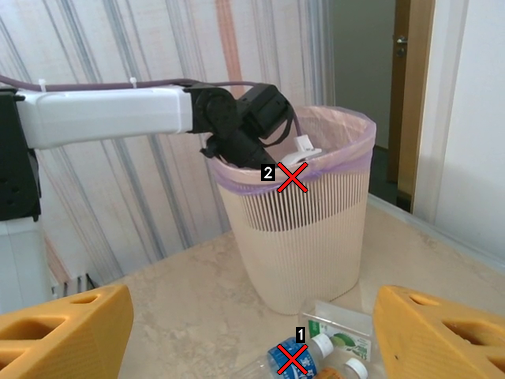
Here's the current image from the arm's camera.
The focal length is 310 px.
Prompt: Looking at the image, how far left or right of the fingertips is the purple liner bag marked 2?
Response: 4.9 cm right

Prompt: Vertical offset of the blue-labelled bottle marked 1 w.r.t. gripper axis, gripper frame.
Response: 32.4 cm down

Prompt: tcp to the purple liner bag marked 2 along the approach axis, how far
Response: About 29.3 cm

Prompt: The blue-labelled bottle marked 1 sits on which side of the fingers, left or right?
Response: Right

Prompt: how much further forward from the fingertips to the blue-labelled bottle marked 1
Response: About 20.1 cm

